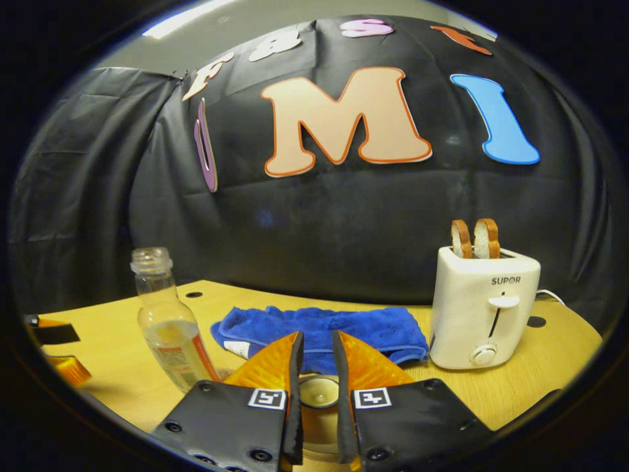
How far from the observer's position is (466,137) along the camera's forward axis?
0.292 m

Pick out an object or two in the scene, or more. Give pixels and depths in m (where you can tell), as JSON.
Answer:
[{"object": "blue towel", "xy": [320, 331], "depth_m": 0.297}, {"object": "bottle", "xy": [170, 328]}, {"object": "white toaster", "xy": [484, 314], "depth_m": 0.146}, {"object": "lid", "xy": [318, 391]}]

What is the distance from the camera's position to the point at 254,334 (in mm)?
283

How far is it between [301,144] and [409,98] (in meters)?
0.275

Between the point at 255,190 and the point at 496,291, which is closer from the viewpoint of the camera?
the point at 496,291

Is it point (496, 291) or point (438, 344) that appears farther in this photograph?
point (438, 344)

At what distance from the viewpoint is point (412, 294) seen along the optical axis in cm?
40.5

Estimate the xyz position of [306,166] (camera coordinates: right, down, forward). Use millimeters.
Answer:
(-17, -173, 436)

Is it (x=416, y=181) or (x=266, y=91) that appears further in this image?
(x=266, y=91)

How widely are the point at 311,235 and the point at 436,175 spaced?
0.304m

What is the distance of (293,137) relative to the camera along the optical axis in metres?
0.435

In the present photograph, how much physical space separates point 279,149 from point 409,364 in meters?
0.539

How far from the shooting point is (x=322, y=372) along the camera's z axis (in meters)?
0.213

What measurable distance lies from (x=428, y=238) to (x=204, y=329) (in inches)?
19.67

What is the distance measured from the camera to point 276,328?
0.302 meters

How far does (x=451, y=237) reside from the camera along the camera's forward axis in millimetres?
347

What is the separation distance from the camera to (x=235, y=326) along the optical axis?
318mm

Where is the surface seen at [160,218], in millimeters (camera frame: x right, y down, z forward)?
(-585, -79, 636)
